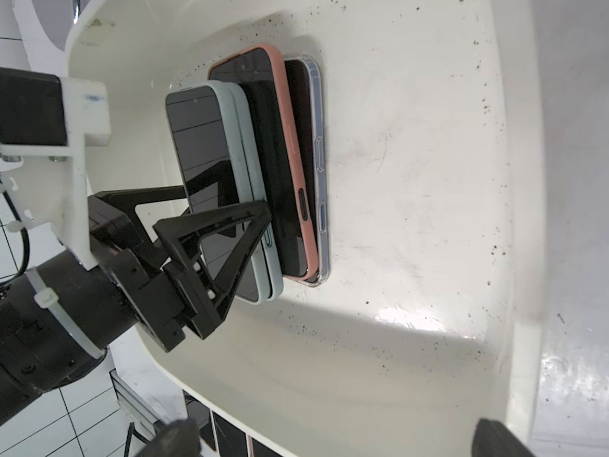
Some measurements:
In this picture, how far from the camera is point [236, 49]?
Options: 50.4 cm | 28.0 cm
28.0 cm
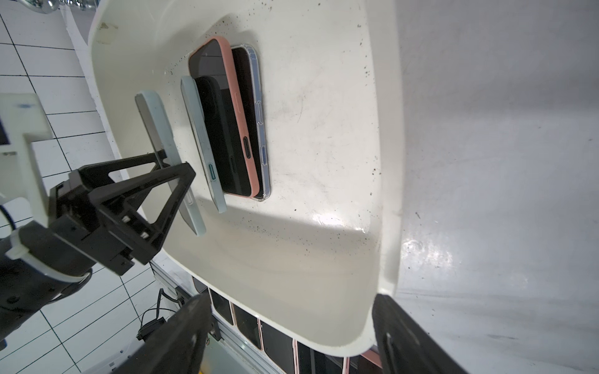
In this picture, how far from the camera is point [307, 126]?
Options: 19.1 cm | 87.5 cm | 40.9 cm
19.1 cm
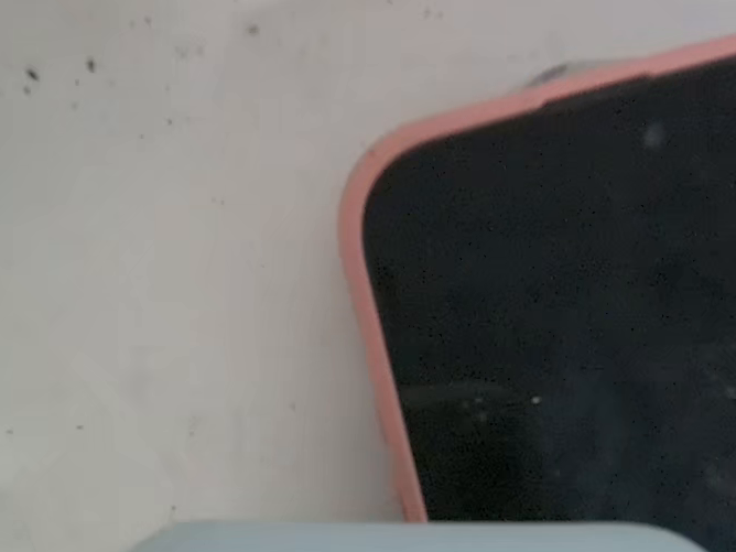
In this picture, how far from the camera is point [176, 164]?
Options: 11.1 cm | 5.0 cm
11.1 cm
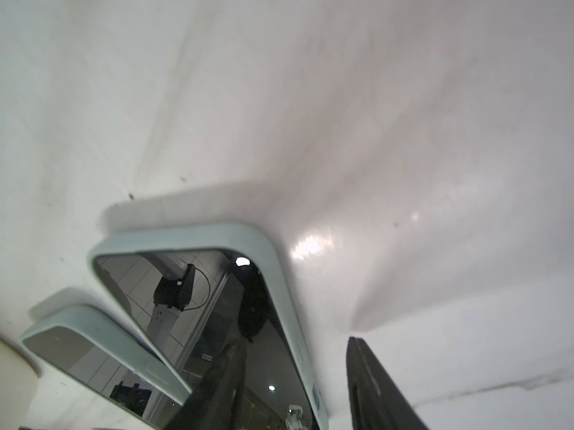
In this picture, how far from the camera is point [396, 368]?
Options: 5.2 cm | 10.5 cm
10.5 cm
